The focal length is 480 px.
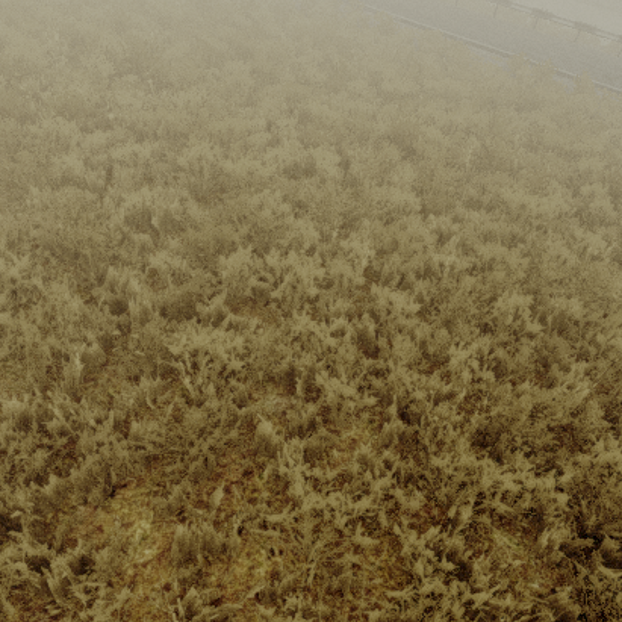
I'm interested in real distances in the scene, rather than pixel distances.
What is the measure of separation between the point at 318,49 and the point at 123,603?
13.3 meters

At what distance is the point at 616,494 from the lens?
10.7 ft

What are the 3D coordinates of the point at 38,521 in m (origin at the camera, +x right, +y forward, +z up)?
(-1.70, 3.29, -1.34)

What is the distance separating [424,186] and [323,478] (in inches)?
198

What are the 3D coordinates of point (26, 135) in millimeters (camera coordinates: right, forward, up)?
(-3656, 6949, 2284)

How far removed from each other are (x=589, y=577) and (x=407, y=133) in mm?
7220

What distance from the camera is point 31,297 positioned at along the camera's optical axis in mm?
4712

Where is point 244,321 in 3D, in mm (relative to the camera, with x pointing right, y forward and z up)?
(-617, 4820, -108)

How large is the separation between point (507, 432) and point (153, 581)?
114 inches

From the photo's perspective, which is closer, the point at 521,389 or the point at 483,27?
the point at 521,389

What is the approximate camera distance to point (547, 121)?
10.3m

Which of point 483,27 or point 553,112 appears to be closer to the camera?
point 553,112

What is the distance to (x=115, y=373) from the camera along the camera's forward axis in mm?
4427

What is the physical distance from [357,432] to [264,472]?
878mm

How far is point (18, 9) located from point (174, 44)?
300 centimetres

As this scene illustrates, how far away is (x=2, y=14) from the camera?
10131 millimetres

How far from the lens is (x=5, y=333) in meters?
4.42

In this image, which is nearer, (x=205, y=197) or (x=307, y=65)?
(x=205, y=197)

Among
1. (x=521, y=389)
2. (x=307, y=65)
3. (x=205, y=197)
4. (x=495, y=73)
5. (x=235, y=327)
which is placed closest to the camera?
(x=521, y=389)

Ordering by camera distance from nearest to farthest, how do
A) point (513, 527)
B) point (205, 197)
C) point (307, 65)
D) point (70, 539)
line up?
point (70, 539), point (513, 527), point (205, 197), point (307, 65)

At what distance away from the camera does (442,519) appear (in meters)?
3.63

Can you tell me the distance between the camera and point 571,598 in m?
3.24

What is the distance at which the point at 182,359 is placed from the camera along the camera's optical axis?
451 centimetres
